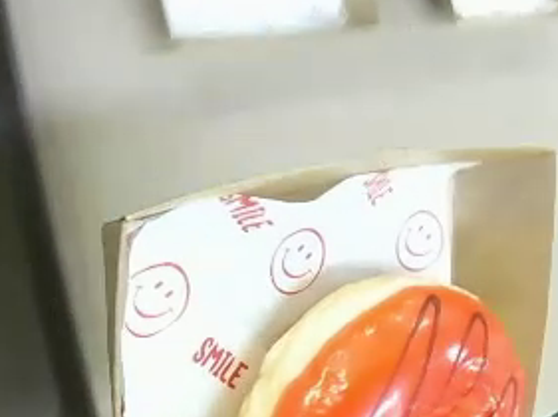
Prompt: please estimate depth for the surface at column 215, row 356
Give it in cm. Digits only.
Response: 15.7

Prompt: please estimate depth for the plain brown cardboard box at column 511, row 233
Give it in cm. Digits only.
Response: 19.9

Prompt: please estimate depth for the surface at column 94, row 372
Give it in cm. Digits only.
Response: 40.3

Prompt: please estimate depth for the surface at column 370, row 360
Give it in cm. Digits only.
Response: 16.6

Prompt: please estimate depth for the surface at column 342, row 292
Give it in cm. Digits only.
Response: 17.2

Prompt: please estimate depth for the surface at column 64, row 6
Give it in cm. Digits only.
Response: 36.9

